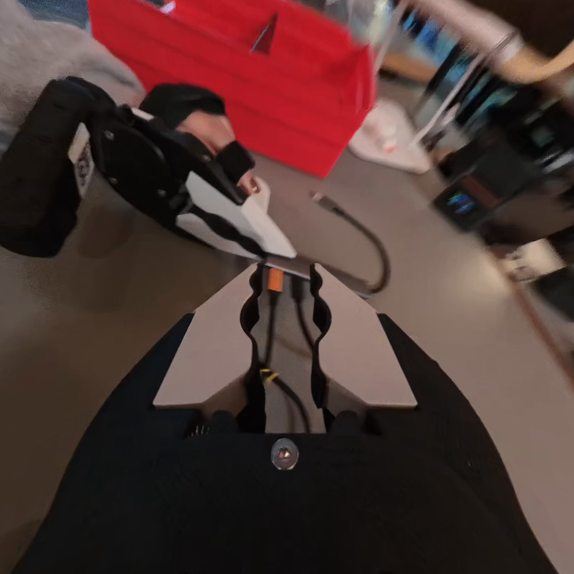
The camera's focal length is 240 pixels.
(1) Depth to the orange-sleeved USB-C plug at (275,279), please.
(1) 19.9 centimetres
(2) 6.5 centimetres
(3) 11.4 centimetres
(4) 35.0 centimetres
Solution: (1)
(2) Estimate depth: the red box at (248,77).
(1) 203.2 centimetres
(2) 24.7 centimetres
(3) 49.9 centimetres
(4) 100.7 centimetres
Solution: (2)
(3) Camera distance of the black plug at (299,289)?
(1) 51.2 centimetres
(2) 23.8 centimetres
Solution: (2)
(4) How far off is pixel (460,411) from whoever took this picture?
(1) 10.4 centimetres
(2) 6.2 centimetres
Solution: (2)
(5) What distance separates the black plug at (299,289) from the red box at (248,77)?
(1) 39.5 centimetres
(2) 69.7 centimetres
(3) 12.7 centimetres
(4) 22.4 centimetres
Solution: (4)
(6) Depth to pixel (15,108), please.
(1) 13.6 centimetres
(2) 23.6 centimetres
(3) 7.9 centimetres
Solution: (1)
(7) farther from camera: pixel (128,77) than pixel (22,306)?
(1) Yes
(2) No
Solution: (1)
